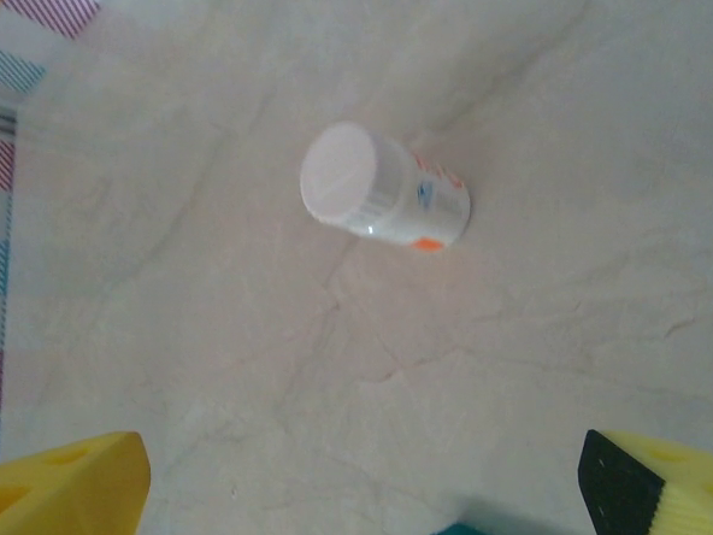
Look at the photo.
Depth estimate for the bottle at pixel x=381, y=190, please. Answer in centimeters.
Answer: From the viewpoint of this photo, the bottle at pixel x=381, y=190 is 18.5 cm away.
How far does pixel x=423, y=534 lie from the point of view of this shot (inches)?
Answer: Pixel x=423, y=534 has a depth from the camera of 9.3 in.
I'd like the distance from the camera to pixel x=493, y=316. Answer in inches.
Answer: Pixel x=493, y=316 sits 9.0 in from the camera.
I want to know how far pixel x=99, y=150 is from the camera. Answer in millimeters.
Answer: Relative to the camera, pixel x=99, y=150 sits at a depth of 537 mm.
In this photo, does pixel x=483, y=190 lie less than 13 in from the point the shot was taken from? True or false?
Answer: true
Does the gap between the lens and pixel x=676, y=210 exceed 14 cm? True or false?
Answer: true
